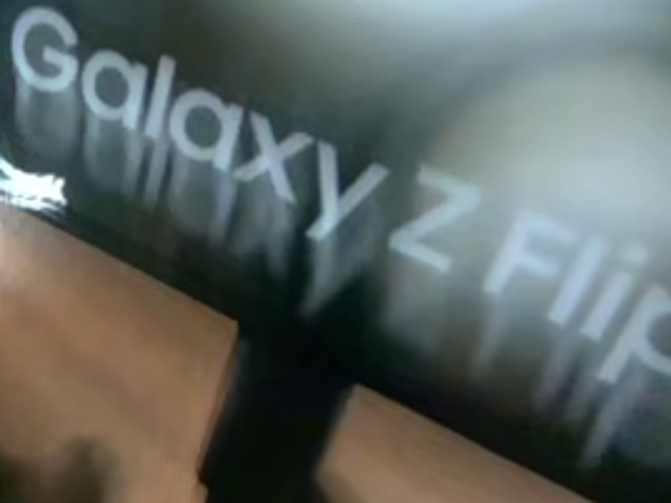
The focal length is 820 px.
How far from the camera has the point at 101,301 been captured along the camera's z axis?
14.02 inches

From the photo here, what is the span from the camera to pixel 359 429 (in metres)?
0.337

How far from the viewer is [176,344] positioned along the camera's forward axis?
0.350 m

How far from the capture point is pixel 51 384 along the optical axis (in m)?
0.361

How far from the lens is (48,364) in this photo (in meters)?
0.361

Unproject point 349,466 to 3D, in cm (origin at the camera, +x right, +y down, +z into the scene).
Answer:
(0.4, 8.5, 33.8)

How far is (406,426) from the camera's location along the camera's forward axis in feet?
1.094

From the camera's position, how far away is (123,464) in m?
0.355

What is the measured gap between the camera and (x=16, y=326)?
1.194ft

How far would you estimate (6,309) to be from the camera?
1.197 feet
